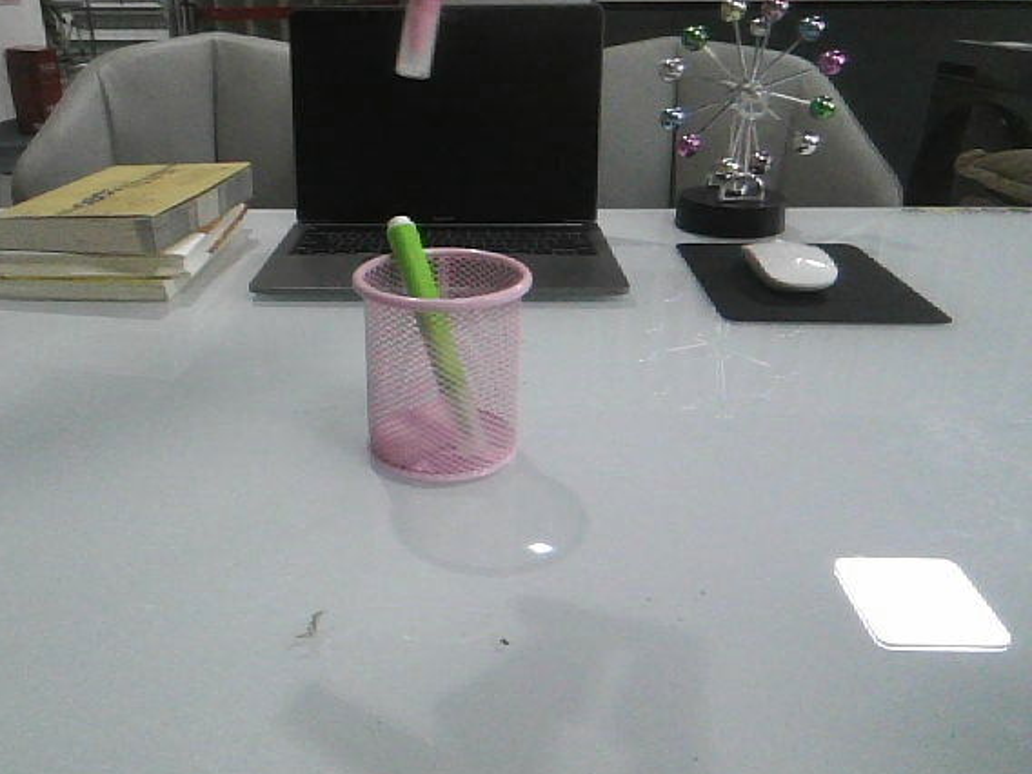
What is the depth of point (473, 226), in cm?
89.2
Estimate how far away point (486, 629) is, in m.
0.357
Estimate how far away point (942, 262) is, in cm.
80.0
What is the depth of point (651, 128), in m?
1.136
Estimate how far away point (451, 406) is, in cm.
43.7
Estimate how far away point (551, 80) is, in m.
0.865
